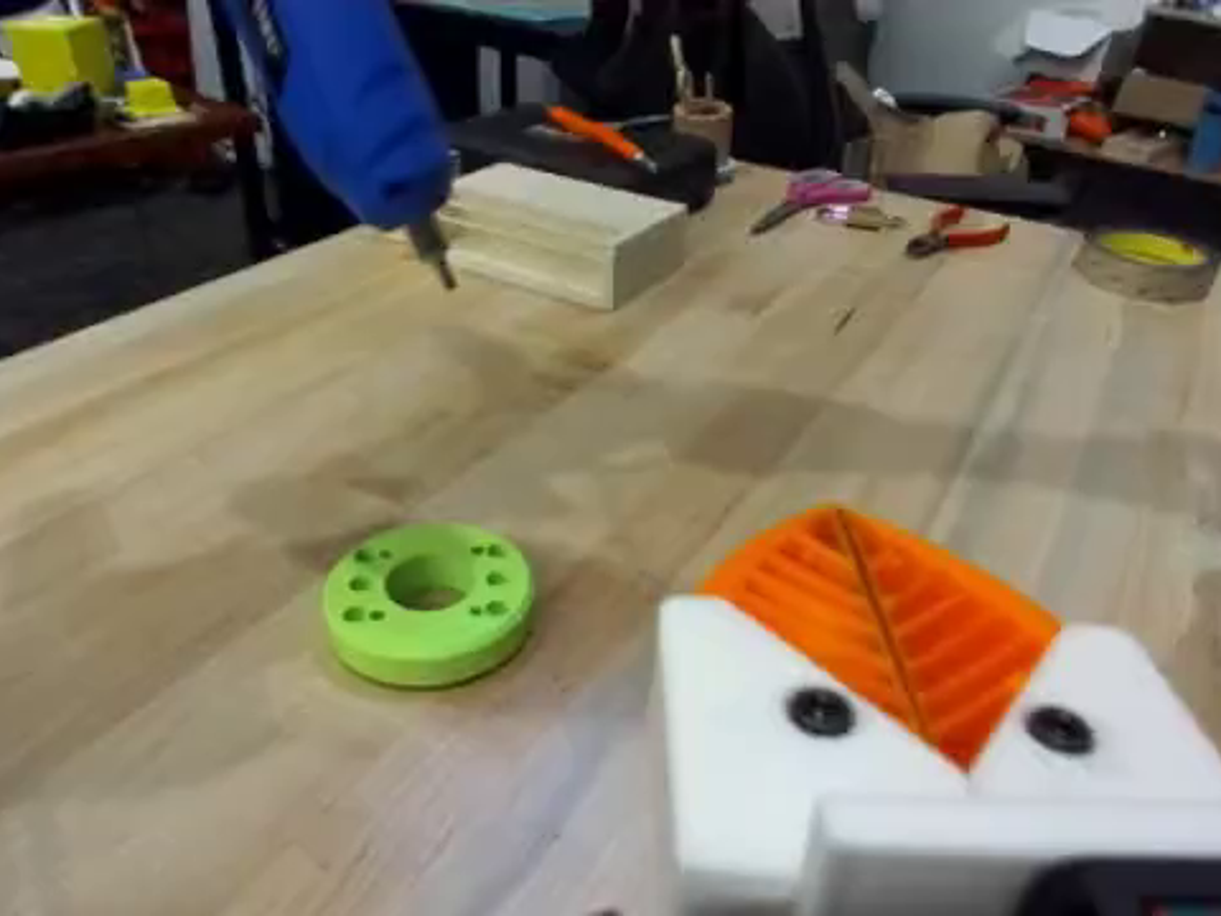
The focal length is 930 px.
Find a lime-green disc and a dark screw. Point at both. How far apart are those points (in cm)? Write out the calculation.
Lime-green disc: at (428, 594), depth ≈ 41.1 cm
Dark screw: at (817, 708), depth ≈ 11.6 cm
Offset in the image plane ≈ 11.1 cm
Depth offset = 41.1 - 11.6 = 29.5 cm
Distance = √(offset in the image plane² + depth offset²) = √(11.1² + 29.5²) = 31.5 cm
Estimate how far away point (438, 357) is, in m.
0.608
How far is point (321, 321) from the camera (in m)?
0.644
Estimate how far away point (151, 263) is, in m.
2.873
